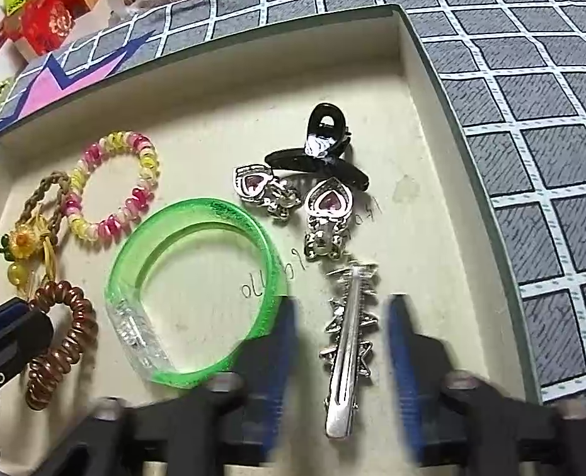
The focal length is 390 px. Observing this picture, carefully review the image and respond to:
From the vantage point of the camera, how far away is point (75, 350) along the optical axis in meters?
0.147

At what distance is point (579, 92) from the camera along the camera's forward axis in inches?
6.05

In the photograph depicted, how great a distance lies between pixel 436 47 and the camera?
0.629ft

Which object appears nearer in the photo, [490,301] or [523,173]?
[490,301]

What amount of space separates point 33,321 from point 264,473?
11.2cm

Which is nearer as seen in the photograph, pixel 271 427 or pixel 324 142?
pixel 271 427

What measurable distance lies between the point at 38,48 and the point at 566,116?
7.385 feet

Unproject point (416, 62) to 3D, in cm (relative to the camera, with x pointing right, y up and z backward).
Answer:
(5.4, 7.8, -15.4)

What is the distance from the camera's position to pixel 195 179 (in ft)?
0.594

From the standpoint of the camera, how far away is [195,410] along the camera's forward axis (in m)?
0.073

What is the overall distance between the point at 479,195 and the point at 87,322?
0.540 ft

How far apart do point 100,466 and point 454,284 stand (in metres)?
0.123

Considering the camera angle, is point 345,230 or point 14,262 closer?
point 345,230

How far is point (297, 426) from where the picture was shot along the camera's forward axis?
0.400 ft

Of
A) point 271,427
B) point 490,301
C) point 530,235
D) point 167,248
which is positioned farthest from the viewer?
point 167,248

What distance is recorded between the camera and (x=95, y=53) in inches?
11.70

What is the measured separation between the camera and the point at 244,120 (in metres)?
0.192

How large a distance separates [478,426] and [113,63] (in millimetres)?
340

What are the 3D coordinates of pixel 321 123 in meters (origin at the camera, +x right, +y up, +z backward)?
(0.011, 0.047, -0.154)

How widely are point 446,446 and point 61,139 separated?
261 millimetres

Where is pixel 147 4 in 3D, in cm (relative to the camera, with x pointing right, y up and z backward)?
(-29.5, 43.7, -60.9)

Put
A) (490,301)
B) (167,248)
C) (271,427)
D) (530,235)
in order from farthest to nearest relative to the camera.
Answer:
1. (167,248)
2. (530,235)
3. (490,301)
4. (271,427)

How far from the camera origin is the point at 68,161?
0.222 m
